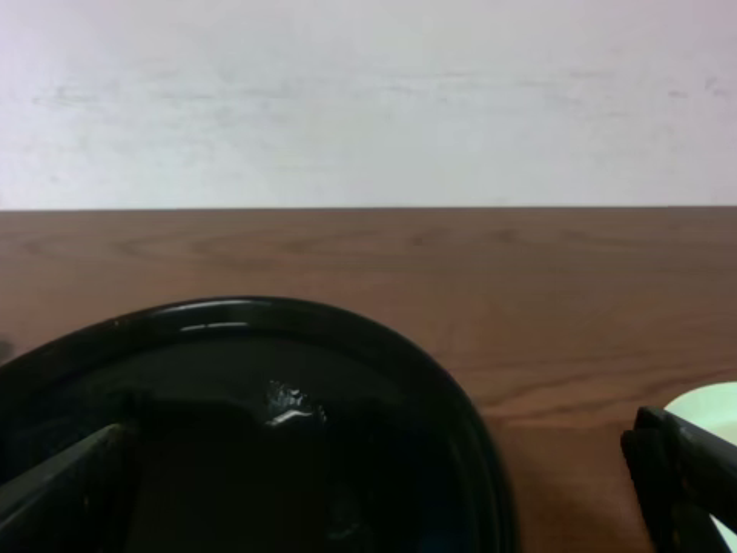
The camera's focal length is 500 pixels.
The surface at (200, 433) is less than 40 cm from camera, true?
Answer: yes
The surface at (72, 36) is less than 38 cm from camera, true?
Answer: no
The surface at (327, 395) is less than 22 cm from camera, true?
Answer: no
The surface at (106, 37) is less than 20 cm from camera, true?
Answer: no
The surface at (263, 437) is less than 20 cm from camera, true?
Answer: no
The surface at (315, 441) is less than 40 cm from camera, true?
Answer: yes
